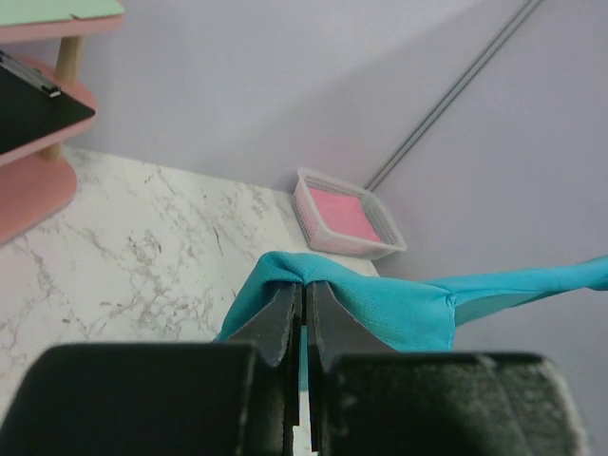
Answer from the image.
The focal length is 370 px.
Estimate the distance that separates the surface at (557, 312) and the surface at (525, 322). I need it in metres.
0.073

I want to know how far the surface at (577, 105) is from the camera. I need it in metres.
0.839

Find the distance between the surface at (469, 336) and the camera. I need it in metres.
0.975

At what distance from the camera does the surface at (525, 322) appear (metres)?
0.877

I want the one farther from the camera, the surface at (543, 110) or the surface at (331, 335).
surface at (543, 110)

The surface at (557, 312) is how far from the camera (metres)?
0.830

